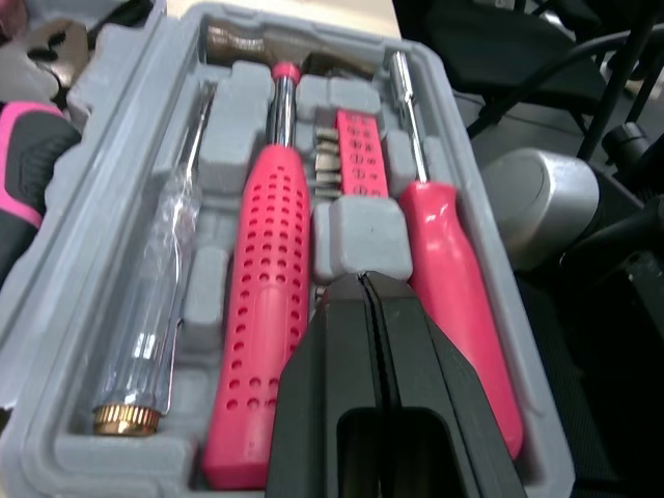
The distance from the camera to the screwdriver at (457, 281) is 114 mm.
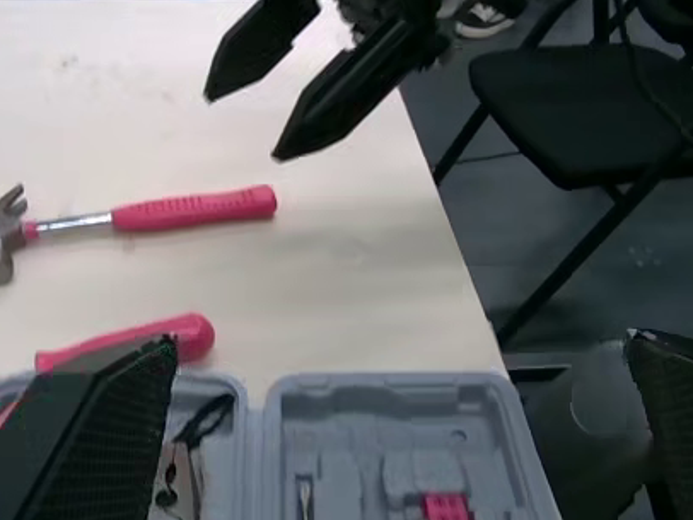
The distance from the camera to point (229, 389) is 310 mm.
